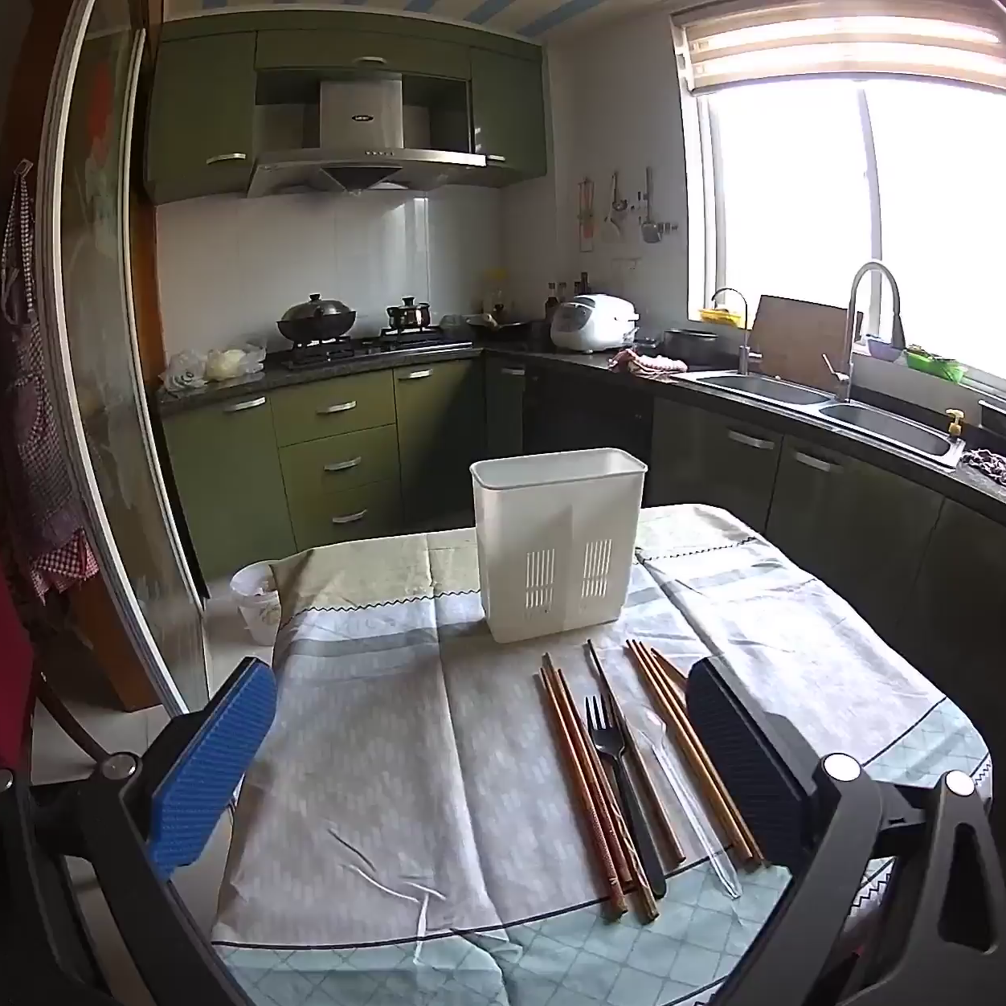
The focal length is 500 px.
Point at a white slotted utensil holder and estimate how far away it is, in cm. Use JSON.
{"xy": [558, 544], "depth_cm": 40.4}
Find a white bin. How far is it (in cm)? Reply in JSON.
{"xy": [259, 603], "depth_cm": 141.5}
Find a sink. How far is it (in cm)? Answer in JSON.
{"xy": [878, 422], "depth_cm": 98.7}
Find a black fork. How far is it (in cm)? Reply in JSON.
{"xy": [617, 771], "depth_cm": 30.6}
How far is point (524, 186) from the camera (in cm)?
202.0
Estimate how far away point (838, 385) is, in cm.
106.5
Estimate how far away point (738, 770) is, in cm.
8.0
